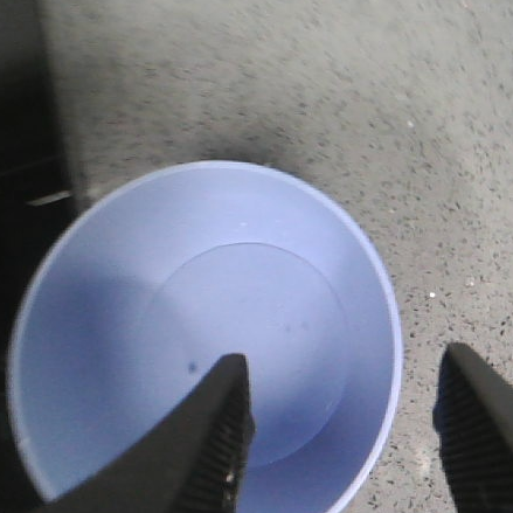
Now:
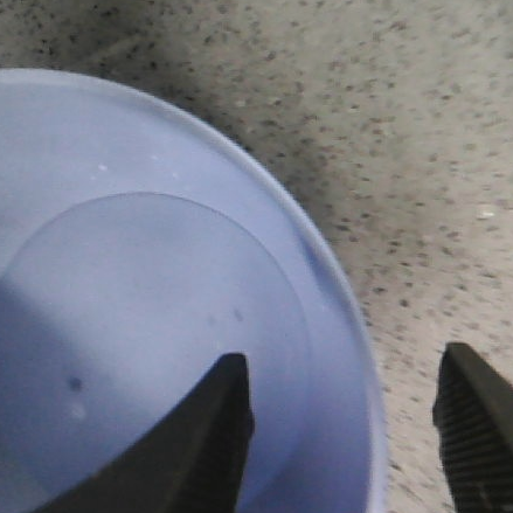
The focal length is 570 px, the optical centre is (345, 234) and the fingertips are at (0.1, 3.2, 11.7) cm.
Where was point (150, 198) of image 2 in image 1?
[265, 246]
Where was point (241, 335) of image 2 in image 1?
[305, 340]
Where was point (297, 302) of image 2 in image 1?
[346, 322]
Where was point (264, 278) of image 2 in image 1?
[327, 305]
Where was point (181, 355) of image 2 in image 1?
[265, 349]
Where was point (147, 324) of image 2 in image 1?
[248, 326]
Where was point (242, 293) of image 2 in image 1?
[309, 313]
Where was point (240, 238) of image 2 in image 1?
[315, 278]
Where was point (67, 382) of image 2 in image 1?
[187, 364]
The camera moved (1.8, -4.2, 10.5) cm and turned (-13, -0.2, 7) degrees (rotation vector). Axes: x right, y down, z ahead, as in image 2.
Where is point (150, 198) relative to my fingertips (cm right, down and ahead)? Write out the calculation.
In image 1: (265, 246)
Lens distortion: small
Corrected for the turn = (265, 246) rotated by (13, 0.2, -7) degrees = (260, 125)
Disparity in x = 260 − 150 = 110 px
Pixels from centre = 260 − 345 = -85 px
Depth = (focal length × move right − pixels from centre × move ahead) ÷ disparity = (570 × 1.8 − (-85) × 10.5) ÷ 110 = (1026 − (-892.5)) ÷ 110 = 1918.5 ÷ 110 = 17.4 cm
Right of the camera = (x − centre x) × depth ÷ focal length = (150 − 345) × 17.4 ÷ 570 = -6.0 cm
Down from the camera = (y − centre y) × depth ÷ focal length = (198 − 234) × 17.4 ÷ 570 = -1.1 cm
From the fingertips = (right, down, depth) − fingertips = (-6.0, -1.1, 17.4) − (0.1, 3.2, 11.7) = (-6.1, -4.3, 5.7) cm
Between the fingers? no
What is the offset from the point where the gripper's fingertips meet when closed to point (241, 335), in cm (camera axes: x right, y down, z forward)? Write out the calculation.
In image 1: (305, 340)
Lens distortion: small
Corrected for the turn = (305, 340) rotated by (13, 0.2, -7) degrees = (313, 214)
Disparity in y = 214 − 335 = -121 px
Pixels from centre = 214 − 234 = -20 px
Depth = (focal length × move down − pixels from centre × move ahead) ÷ disparity = (570 × (-4.2) − (-20) × 10.5) ÷ (-121) = (-2394 − (-210)) ÷ (-121) = -2184 ÷ (-121) = 18.0 cm
Right of the camera = (x − centre x) × depth ÷ focal length = (241 − 345) × 18.0 ÷ 570 = -3.3 cm
Down from the camera = (y − centre y) × depth ÷ focal length = (335 − 234) × 18.0 ÷ 570 = 3.2 cm
From the fingertips = (right, down, depth) − fingertips = (-3.3, 3.2, 18.0) − (0.1, 3.2, 11.7) = (-3.4, 0.0, 6.3) cm
Between the fingers? no
